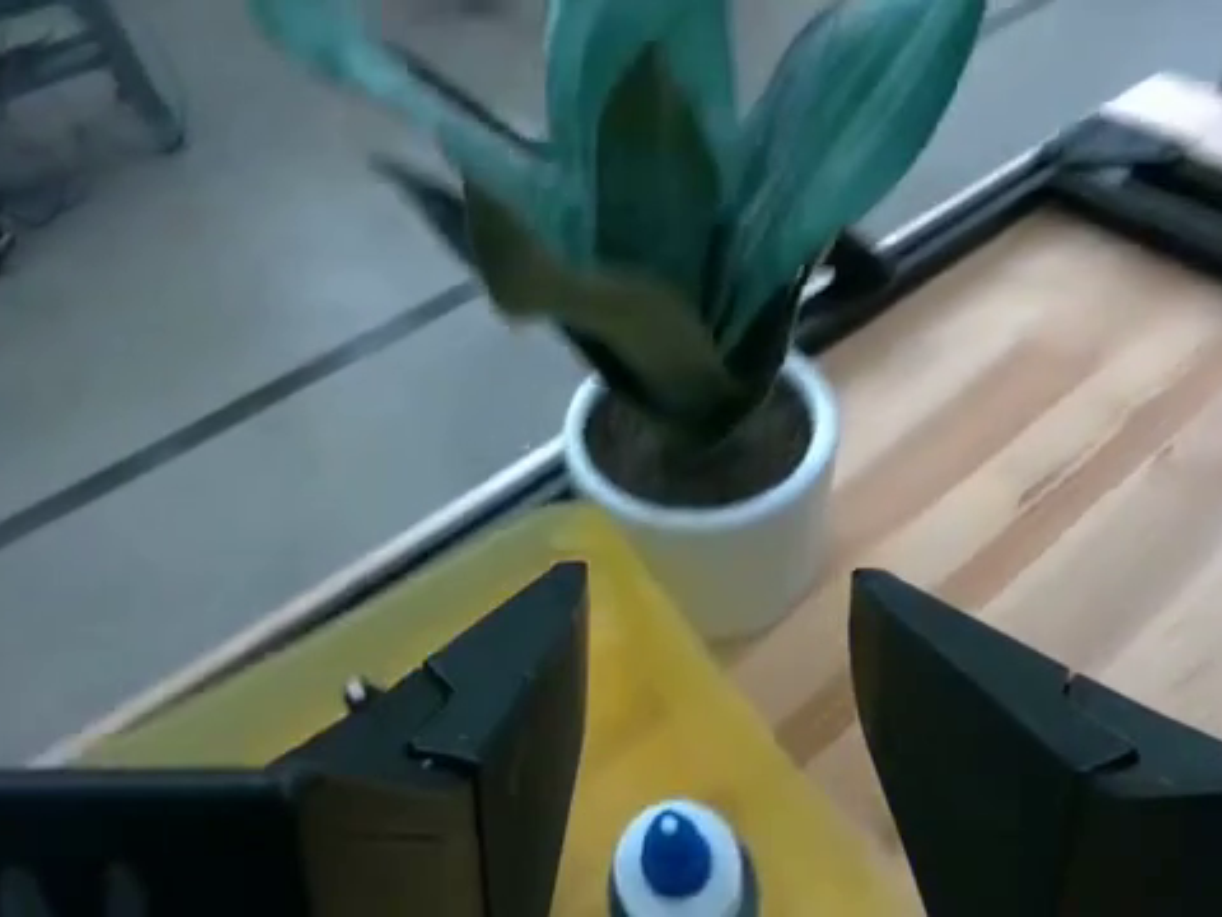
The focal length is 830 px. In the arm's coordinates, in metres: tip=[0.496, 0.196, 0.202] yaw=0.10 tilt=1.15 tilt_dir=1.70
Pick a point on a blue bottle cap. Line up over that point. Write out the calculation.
Blue bottle cap: pixel (673, 862)
Spot straight below the gripper: (731, 865)
Offset right in the image ≈ -0.011 m
Offset up in the image ≈ -0.001 m
Image right, in the arm's axes = (cos(yaw), sin(yaw)) = (cos(0.10), sin(0.10)) = (0.995, 0.100)
Image up, in the arm's axes = (-sin(yaw), cos(yaw)) = (-0.100, 0.995)
Move = offset right × image right + offset up × image up = -0.011 × (0.995, 0.100) + (-0.001) × (-0.100, 0.995) = (-0.011, -0.002) m
Goal = tip + move = (0.496, 0.196) + (-0.011, -0.002) = (0.485, 0.194) m
Length of the move = √((-0.011)² + (-0.002)²) = 0.011 m
Lined up before the move (within 0.02 m)? 0.011 < 0.02, so yes
